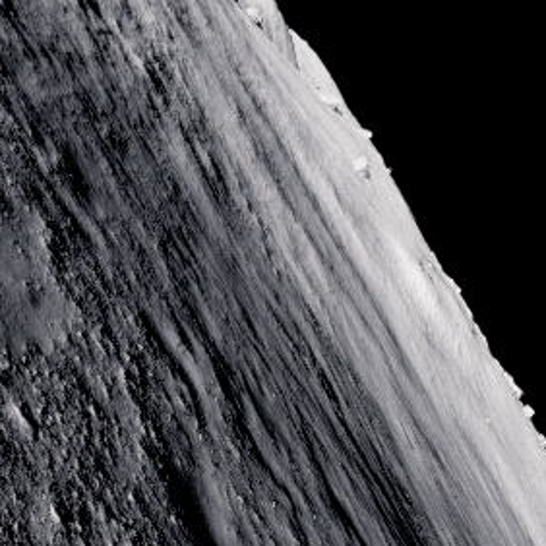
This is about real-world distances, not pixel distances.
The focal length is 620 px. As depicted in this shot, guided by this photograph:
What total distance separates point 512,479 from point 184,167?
6637 cm

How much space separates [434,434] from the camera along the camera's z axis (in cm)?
4260

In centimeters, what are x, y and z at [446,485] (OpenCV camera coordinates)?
(936, 1094, 3428)

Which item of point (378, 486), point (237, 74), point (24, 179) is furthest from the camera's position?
point (237, 74)

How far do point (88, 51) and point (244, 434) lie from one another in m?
10.6

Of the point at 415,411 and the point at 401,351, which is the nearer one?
the point at 415,411

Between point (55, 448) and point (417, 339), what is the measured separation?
65.0 m

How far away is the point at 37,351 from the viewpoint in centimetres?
462

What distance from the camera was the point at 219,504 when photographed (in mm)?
5978

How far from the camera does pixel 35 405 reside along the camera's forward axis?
166 inches

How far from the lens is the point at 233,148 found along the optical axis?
29644 mm

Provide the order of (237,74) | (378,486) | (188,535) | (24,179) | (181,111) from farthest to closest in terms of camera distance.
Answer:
(237,74) → (181,111) → (378,486) → (24,179) → (188,535)

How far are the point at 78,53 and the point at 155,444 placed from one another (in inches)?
425

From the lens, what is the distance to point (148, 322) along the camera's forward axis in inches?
282

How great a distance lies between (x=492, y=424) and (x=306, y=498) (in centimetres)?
7495

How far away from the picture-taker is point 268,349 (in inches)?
523

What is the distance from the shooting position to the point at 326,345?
78.6 ft

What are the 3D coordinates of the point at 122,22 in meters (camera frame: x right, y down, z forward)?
(-5.24, -8.92, 22.03)

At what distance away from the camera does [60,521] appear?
149 inches

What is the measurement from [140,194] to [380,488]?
9.63 meters

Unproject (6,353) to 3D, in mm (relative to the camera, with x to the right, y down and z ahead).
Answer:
(-1533, 417, 4260)

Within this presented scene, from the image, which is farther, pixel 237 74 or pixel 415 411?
pixel 237 74

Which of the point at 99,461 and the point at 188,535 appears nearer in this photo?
the point at 99,461
